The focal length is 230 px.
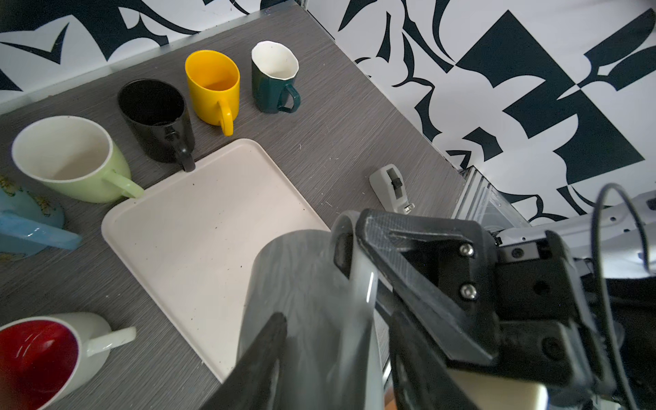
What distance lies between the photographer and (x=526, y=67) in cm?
51.4

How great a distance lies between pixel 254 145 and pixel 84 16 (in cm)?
30.7

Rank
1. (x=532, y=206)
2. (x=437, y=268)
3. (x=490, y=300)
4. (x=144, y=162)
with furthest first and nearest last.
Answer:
(x=532, y=206) > (x=144, y=162) > (x=437, y=268) > (x=490, y=300)

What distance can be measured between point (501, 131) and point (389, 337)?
2.330 feet

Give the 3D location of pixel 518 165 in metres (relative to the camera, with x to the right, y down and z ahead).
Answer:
(0.515, -0.080, 0.652)

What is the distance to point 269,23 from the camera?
0.60 m

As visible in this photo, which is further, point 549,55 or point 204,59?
point 549,55

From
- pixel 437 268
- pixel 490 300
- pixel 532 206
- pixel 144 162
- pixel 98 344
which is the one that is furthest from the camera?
pixel 532 206

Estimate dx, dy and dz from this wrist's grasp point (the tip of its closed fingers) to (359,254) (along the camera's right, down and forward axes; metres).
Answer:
(0.011, -0.026, 0.008)

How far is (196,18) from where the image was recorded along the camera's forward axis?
0.51 metres

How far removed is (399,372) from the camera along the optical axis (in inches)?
3.26

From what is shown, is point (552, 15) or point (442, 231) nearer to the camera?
point (442, 231)

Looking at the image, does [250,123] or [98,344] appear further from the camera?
[250,123]

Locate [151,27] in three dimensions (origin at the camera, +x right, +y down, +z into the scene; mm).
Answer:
(-363, -307, 447)

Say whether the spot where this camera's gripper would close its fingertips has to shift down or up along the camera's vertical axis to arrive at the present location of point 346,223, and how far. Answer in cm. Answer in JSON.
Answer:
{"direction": "up", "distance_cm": 3.8}

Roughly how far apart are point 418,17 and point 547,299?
66.8 centimetres

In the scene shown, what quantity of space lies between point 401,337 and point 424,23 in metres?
0.70

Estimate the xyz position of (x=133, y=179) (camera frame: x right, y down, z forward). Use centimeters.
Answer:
(-33.0, -2.4, 37.2)

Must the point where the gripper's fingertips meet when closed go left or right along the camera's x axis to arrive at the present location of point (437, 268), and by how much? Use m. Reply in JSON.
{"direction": "right", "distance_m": 0.058}

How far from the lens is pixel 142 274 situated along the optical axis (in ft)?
1.10

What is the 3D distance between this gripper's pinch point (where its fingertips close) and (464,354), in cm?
5.9

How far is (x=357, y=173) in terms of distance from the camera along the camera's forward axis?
550 millimetres

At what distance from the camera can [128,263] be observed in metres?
0.33

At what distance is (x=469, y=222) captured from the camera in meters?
0.13

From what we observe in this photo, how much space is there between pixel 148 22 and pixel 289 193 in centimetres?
40.8

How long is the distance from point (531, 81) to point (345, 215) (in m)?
0.65

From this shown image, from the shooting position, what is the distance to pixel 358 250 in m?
0.10
